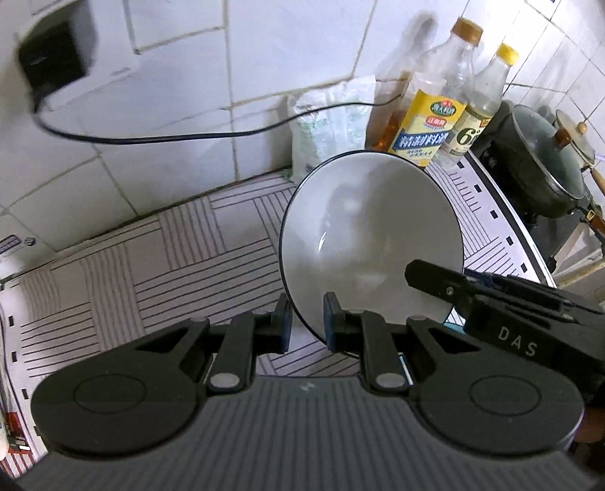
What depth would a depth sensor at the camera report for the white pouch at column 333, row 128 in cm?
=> roughly 29.9 cm
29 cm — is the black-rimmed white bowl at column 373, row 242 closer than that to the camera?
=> yes
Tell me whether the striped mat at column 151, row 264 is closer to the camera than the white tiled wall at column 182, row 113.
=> no
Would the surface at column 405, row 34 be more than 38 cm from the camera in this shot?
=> no
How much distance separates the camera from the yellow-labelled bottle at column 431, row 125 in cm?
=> roughly 31.0 cm
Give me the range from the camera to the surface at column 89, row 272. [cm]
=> roughly 28.6 cm
